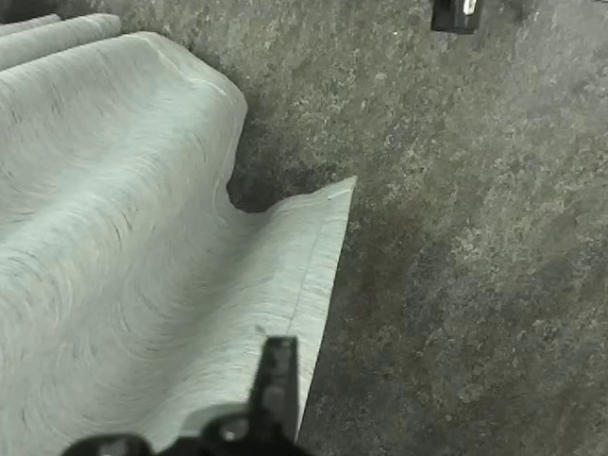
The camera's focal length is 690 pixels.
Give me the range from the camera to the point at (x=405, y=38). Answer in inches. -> Roughly 52.1 in from the viewpoint.
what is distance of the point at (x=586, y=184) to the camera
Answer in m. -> Around 1.369 m.
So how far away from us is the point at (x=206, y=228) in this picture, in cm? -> It's about 119.7 cm away.
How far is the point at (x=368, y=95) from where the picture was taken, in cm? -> 136.5 cm.
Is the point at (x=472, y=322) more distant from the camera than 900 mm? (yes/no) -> yes
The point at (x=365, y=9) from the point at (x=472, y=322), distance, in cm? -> Estimated: 68.7 cm.
